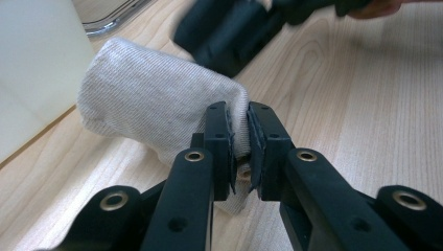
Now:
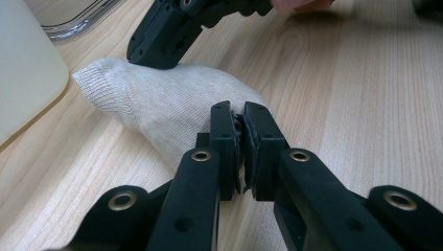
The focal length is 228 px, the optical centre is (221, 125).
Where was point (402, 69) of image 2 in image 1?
[415, 92]
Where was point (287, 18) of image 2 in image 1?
[308, 32]
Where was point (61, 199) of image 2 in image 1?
[92, 188]
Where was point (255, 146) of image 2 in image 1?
on the gripper
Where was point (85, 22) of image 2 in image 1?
[115, 21]
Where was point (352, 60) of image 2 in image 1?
[368, 79]
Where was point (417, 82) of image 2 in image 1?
[428, 105]
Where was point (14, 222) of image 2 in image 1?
[50, 205]
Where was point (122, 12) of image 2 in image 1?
[151, 13]
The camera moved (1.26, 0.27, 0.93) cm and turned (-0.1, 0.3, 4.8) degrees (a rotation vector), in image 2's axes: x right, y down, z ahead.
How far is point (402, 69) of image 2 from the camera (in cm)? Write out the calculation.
Match in image 1: (415, 92)
Lens distortion: small
Corrected for the turn = (415, 92) rotated by (0.1, -0.3, -4.8) degrees = (410, 76)
Disparity in x = 410 - 402 = 8 px, too small to triangulate
Depth by eye ≈ 15.5 cm
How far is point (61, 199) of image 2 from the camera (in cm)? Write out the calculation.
Match in image 1: (92, 188)
Lens distortion: small
Corrected for the turn = (92, 188) rotated by (0.1, -0.3, -4.8) degrees = (96, 198)
Disparity in x = 96 - 61 = 35 px
Pixels from centre = 96 - 221 = -125 px
Depth = (focal length × move right - pixels from centre × move ahead) / disparity = (228 × 1.26 - (-125) × 0.93) / 35 = (287.28 - (-116.25)) / 35 = 403.53 / 35 = 11.5 cm
